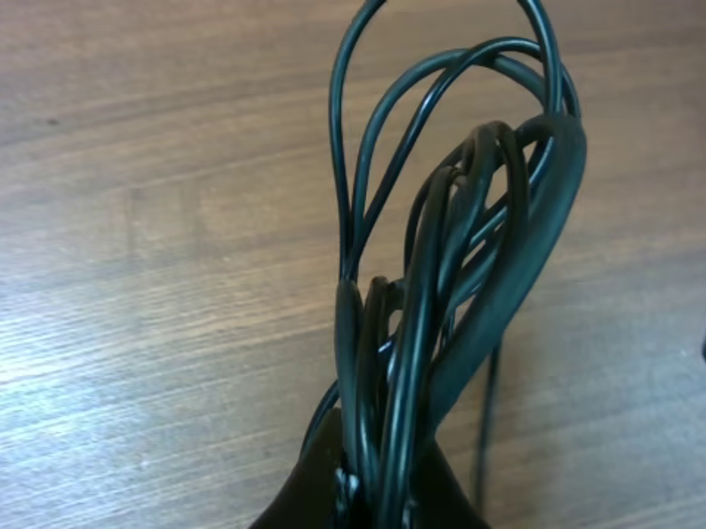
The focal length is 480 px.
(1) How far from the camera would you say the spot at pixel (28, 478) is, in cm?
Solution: 23 centimetres
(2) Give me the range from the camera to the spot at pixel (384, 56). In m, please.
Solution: 0.32 metres
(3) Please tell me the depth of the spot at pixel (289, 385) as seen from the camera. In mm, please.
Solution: 247 millimetres
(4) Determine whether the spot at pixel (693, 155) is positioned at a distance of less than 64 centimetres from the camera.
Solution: yes
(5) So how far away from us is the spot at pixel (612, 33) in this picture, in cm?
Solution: 33 centimetres
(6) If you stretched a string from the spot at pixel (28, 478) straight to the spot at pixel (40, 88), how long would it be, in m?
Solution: 0.22 metres
